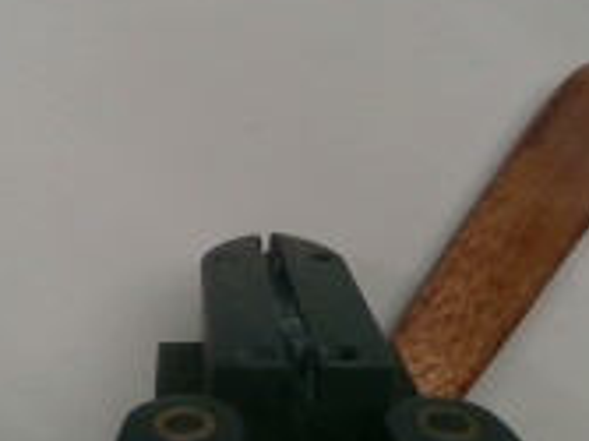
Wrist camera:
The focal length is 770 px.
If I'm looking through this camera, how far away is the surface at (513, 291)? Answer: Somewhere near 117 mm.
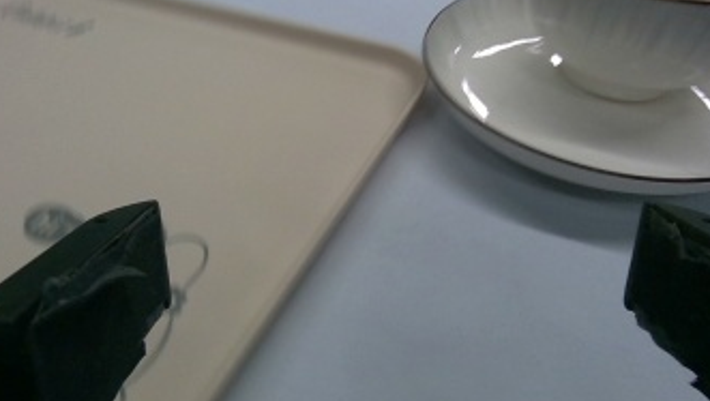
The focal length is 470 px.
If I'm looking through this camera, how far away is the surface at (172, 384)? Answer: Somewhere near 157 mm.
